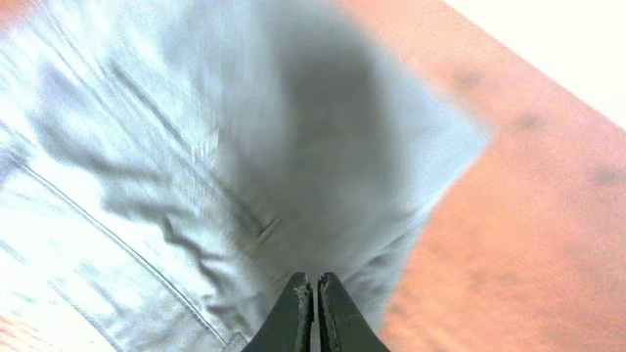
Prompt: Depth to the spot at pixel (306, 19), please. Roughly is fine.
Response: I'd say 0.23 meters.

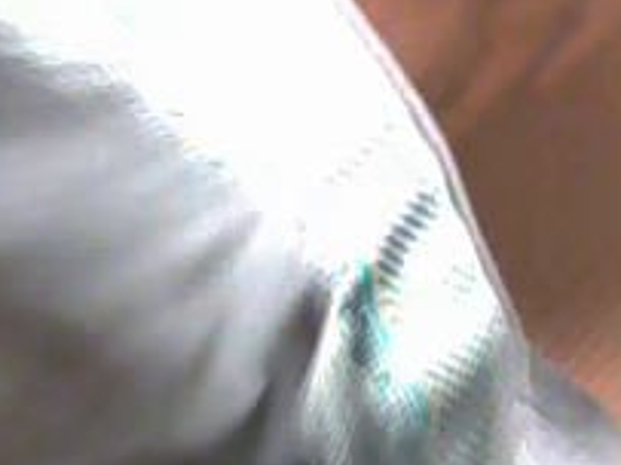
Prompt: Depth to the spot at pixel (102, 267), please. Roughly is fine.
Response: I'd say 0.22 meters.

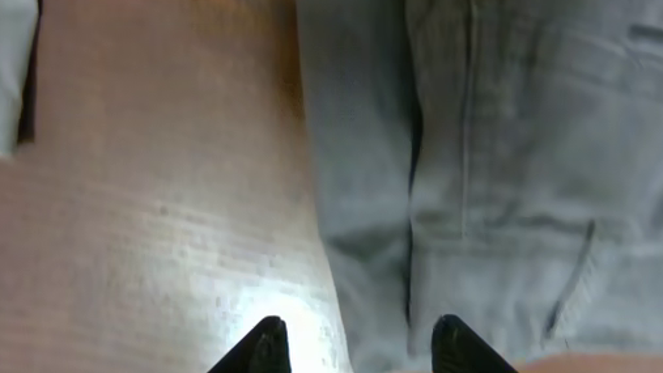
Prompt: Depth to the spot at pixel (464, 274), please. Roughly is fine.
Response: I'd say 0.17 meters.

